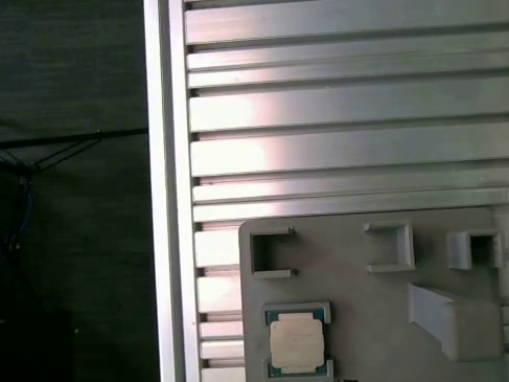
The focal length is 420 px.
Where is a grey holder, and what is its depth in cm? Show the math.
Pixel: (466, 326)
Opposite edges: (447, 357), (460, 299)
Size in pixels = √((460 - 447)² + (357 - 299)²) = 59 px
Actual size ≈ 3.1 cm
Distance from the camera = focal length · actual size / size in pixels = 420 · 3.1 / 59 = 22.1 cm
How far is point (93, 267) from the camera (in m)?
1.22
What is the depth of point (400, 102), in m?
0.36
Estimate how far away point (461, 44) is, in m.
0.36
